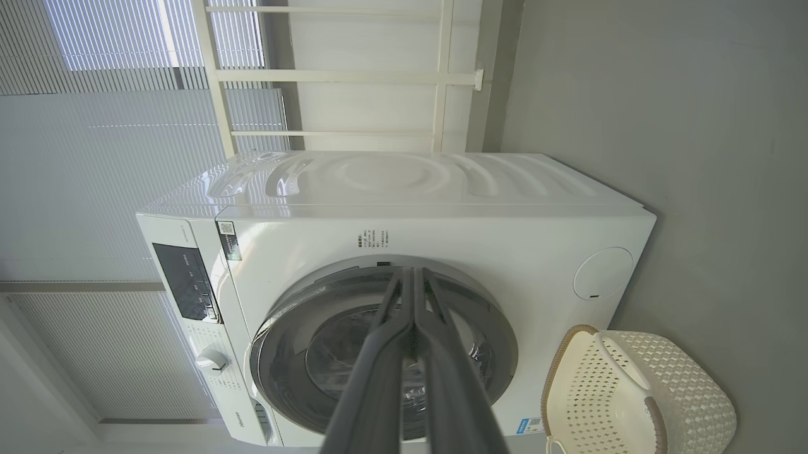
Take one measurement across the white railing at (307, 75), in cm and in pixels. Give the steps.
Actual size: about 86.3 cm
Endpoints: (208, 78), (482, 71)
Size in the image = sqrt((482 - 208)^2 + (78 - 71)^2) = 274 px
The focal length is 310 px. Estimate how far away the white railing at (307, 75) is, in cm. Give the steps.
Depth = focal length * actual size / size in the image = 310 * 86.3 / 274 = 97.6 cm
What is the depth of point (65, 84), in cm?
100.8
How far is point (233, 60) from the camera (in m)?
1.00
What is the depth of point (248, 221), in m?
0.41
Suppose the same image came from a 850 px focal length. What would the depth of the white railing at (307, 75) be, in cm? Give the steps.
Depth = focal length * actual size / size in the image = 850 * 86.3 / 274 = 267.7 cm
